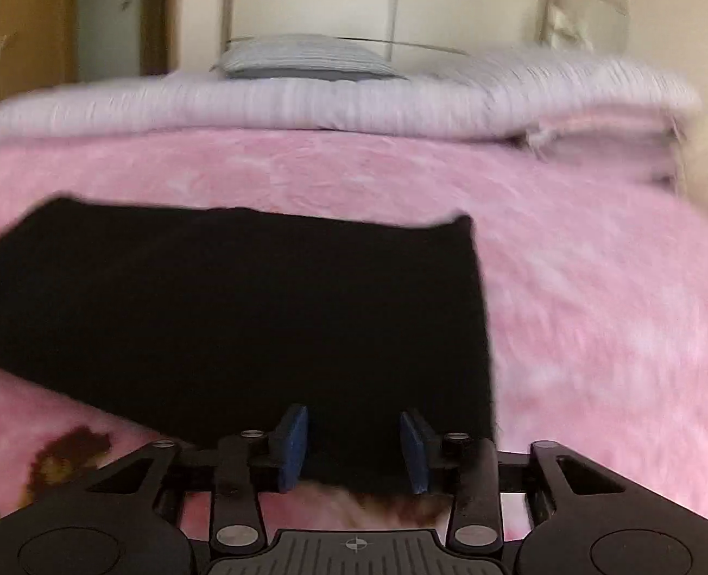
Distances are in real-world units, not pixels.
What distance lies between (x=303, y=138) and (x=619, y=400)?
676mm

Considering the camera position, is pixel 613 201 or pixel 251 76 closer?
pixel 613 201

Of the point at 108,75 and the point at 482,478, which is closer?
the point at 482,478

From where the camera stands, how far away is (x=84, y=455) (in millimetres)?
148

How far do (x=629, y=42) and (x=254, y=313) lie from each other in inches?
69.01

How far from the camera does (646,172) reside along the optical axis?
0.705 m

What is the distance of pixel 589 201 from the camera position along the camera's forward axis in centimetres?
50.0

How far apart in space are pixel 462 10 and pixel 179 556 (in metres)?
2.380

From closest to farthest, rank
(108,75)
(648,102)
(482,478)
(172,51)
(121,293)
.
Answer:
(482,478)
(121,293)
(648,102)
(172,51)
(108,75)

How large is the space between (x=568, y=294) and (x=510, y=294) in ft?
0.173

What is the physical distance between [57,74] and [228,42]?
1045mm

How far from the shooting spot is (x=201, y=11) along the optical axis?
1696mm

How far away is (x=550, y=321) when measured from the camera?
0.250 meters

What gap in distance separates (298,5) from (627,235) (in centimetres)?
207.2

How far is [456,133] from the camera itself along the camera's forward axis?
753 millimetres

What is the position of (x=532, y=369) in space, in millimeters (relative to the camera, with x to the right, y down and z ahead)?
(100, 44, 207)

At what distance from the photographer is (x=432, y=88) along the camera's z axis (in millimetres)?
723

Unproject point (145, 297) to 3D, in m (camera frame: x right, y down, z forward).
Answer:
(-0.116, 0.004, 0.204)

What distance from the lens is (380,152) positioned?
64.5 cm

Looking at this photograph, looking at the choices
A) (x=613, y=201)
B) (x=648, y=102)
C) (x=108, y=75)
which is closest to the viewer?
(x=613, y=201)

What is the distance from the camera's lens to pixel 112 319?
188 mm

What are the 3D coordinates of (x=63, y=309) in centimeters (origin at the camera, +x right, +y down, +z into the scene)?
(-16.8, 0.9, 19.0)

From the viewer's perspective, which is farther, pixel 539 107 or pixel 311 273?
pixel 539 107
